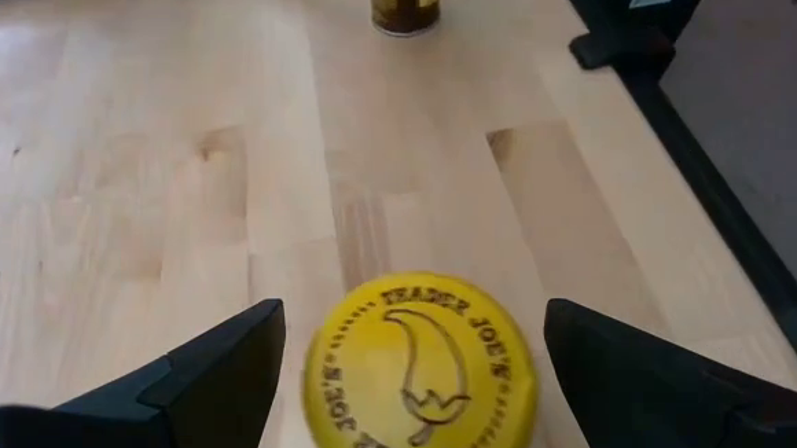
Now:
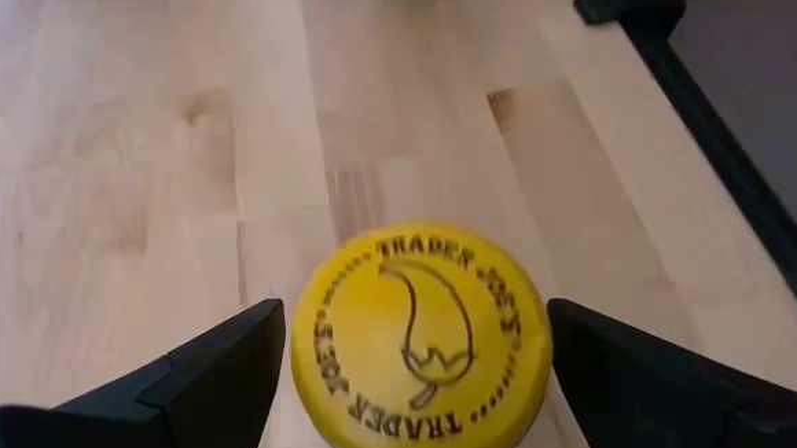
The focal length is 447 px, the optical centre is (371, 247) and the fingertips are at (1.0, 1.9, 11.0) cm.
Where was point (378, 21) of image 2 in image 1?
[384, 62]
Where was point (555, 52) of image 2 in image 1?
[553, 95]
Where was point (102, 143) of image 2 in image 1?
[120, 177]
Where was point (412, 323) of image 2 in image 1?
[412, 367]
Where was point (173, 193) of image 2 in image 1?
[187, 225]
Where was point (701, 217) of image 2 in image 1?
[692, 256]
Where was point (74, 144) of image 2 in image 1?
[94, 178]
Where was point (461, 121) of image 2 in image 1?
[461, 160]
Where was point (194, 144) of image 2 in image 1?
[208, 179]
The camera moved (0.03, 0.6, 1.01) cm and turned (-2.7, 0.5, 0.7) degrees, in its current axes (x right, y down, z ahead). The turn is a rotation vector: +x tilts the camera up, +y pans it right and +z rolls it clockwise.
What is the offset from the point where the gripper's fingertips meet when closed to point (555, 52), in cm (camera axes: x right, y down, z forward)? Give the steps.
Match in image 1: (553, 95)
Lens distortion: small
Corrected for the turn = (553, 95) rotated by (2.7, -0.5, -0.7) degrees = (550, 69)
Parallax in y = 69 - 52 = 17 px
Pixels from centre = 69 - 247 = -178 px
Depth = (focal length * move down - pixels from centre * move ahead) / parallax = (447 * 0.6 - (-178) * 1.01) / 17 = (268.2 - (-179.78)) / 17 = 447.98 / 17 = 26.4 cm
Right of the camera ~ 11.0 cm
Down from the camera ~ -11.7 cm
From the fingertips = (right, down, depth) - fingertips = (11.0, -11.7, 26.4) - (1.0, 1.9, 11.0) = (10.0, -13.6, 15.4) cm
Between the fingers? no
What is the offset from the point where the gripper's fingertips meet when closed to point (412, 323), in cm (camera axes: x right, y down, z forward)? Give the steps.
Match in image 1: (412, 367)
Lens distortion: small
Corrected for the turn = (412, 367) rotated by (2.7, -0.5, -0.7) degrees = (409, 344)
Parallax in y = 344 - 323 = 21 px
Pixels from centre = 344 - 247 = 97 px
Depth = (focal length * move down - pixels from centre * move ahead) / parallax = (447 * 0.6 - 97 * 1.01) / 21 = (268.2 - 97.97) / 21 = 170.23 / 21 = 8.1 cm
Right of the camera = (x - centre x) * depth / focal length = (412 - 371) * 8.1 / 447 = 0.7 cm
Down from the camera = (y - centre y) * depth / focal length = (323 - 247) * 8.1 / 447 = 1.4 cm
From the fingertips = (right, down, depth) - fingertips = (0.7, 1.4, 8.1) - (1.0, 1.9, 11.0) = (-0.3, -0.5, -2.9) cm
Between the fingers? maybe
